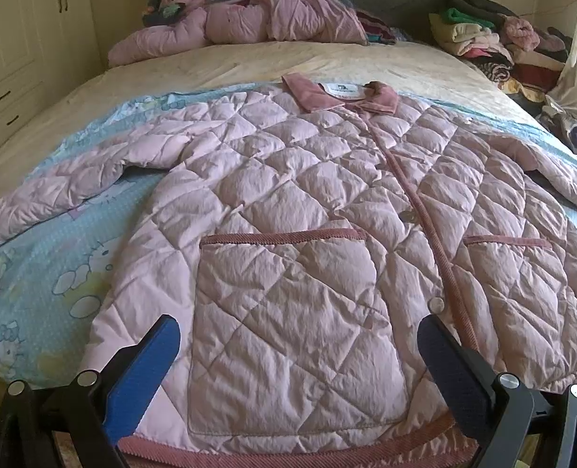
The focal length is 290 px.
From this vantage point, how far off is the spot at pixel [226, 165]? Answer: 35.3 centimetres
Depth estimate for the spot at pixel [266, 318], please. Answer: 20.7 centimetres
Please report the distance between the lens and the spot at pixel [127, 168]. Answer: 41.5 centimetres
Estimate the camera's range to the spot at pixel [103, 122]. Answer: 58.9 centimetres
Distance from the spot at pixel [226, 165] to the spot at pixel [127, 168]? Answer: 19.5 centimetres
